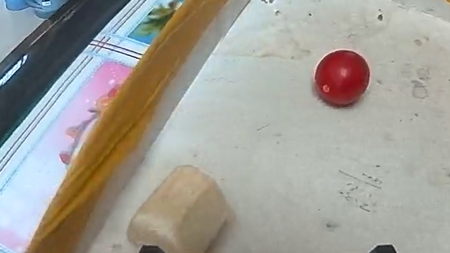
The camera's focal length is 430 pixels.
**Which side of the red tomato at (342, 76), right or left as the camera sees it, would you poke so that it slides closer to the beige block at (179, 221)?**
right

**With only rightward moves allowed in the camera's view, which of the beige block at (179, 221) or the red tomato at (342, 76) should be moved to close the gap between them?**
the beige block

